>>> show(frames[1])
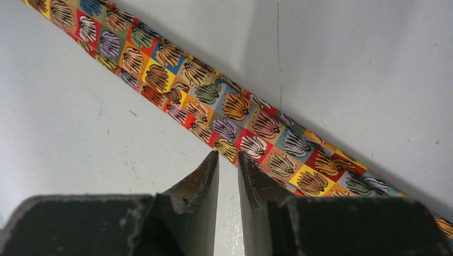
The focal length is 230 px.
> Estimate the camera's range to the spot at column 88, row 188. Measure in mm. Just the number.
247
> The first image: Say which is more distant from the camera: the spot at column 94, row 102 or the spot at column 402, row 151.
spot at column 94, row 102
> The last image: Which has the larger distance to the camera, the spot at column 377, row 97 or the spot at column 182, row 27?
spot at column 182, row 27
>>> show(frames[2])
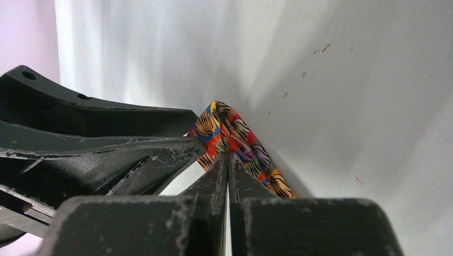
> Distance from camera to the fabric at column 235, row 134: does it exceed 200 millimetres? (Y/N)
N.
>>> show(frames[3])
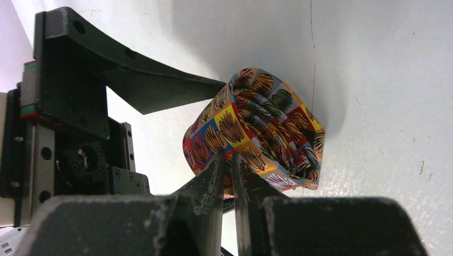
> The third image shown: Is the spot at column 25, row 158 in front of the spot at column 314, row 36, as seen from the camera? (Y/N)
Y.
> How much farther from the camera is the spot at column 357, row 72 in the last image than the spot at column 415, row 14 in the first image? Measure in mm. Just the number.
21
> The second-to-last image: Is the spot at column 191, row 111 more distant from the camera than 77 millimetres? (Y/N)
Y.
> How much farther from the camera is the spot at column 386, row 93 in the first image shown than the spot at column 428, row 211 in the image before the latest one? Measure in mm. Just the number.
35
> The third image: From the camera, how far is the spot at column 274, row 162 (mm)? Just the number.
140
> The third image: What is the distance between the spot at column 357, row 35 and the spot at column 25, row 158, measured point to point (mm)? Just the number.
176
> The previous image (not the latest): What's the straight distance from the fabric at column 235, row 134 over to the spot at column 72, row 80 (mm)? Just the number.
374
